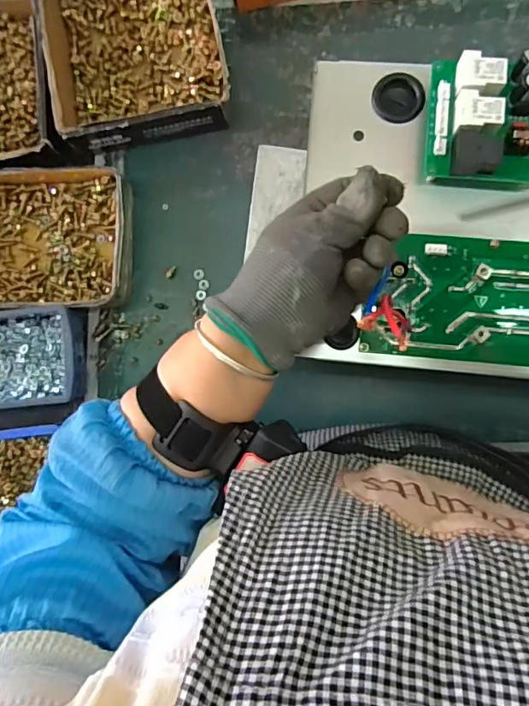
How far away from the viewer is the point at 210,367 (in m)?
0.30

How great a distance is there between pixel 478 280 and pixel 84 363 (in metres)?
0.39

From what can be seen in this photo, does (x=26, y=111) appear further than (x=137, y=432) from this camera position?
Yes

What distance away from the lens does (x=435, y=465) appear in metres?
0.37

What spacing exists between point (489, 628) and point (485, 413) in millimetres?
320

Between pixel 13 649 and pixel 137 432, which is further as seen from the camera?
pixel 137 432

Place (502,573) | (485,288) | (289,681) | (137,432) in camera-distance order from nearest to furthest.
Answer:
(289,681) < (502,573) < (137,432) < (485,288)

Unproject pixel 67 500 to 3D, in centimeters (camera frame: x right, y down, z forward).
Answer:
(-11.7, 8.6, 29.8)

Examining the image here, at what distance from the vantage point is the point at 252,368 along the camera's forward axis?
0.996ft

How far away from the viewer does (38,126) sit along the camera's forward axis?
0.48 metres

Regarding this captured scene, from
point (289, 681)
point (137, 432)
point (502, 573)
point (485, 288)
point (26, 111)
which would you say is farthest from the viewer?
point (26, 111)

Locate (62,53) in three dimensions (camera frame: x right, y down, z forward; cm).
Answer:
(-21.2, -31.5, 48.8)

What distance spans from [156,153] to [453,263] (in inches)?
13.18

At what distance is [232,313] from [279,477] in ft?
0.32

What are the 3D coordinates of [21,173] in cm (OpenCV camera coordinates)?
(-25.5, -18.9, 50.0)

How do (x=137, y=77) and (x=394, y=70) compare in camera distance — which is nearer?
(x=394, y=70)

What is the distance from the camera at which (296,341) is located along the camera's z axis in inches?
11.91

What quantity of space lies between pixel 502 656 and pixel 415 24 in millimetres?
560

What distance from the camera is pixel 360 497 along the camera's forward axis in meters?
0.25

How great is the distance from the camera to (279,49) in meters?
0.50

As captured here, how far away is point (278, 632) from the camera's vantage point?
0.609ft

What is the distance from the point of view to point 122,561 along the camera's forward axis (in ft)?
0.95

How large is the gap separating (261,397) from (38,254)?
0.34 meters
